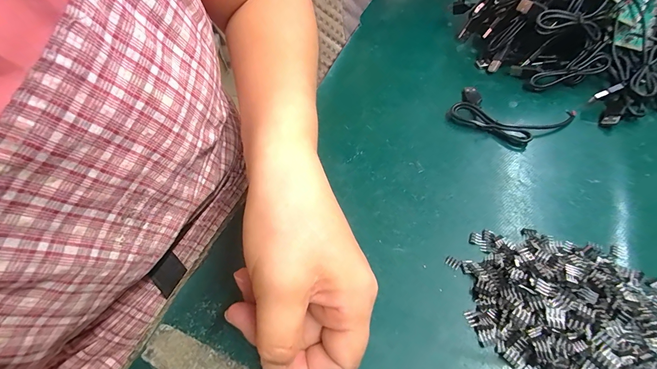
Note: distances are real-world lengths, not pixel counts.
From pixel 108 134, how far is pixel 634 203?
1.219 ft

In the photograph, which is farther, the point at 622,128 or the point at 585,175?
the point at 622,128

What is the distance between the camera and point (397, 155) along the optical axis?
0.973 ft

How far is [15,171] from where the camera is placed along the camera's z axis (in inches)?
5.71

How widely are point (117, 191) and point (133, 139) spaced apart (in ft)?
0.107

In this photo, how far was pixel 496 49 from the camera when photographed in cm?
36.5

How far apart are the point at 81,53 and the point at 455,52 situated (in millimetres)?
398

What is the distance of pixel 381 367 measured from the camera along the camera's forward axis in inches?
7.53

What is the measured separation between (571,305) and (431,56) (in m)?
0.318

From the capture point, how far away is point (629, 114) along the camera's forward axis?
12.02 inches

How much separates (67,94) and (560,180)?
34.5 cm

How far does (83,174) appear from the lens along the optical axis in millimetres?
169

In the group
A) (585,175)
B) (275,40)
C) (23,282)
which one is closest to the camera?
(23,282)

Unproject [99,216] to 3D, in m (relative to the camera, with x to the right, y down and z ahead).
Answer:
(-0.135, 0.019, 0.187)

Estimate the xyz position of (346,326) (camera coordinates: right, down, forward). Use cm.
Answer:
(0.9, 7.3, 16.3)

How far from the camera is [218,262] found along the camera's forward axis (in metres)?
0.236

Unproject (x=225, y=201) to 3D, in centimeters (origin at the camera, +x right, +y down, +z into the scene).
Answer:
(-10.1, 1.7, 31.0)

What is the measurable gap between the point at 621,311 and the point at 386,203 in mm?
157

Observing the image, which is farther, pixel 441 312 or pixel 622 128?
pixel 622 128

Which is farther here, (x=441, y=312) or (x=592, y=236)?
(x=592, y=236)

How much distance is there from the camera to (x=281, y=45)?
22.9 centimetres

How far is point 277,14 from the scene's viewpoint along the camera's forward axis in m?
0.243

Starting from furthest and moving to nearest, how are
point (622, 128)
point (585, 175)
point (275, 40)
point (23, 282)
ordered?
1. point (622, 128)
2. point (585, 175)
3. point (275, 40)
4. point (23, 282)
